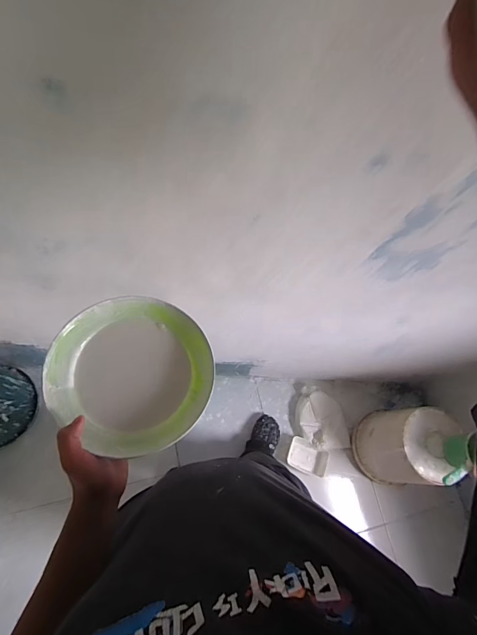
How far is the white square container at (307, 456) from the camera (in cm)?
160.1
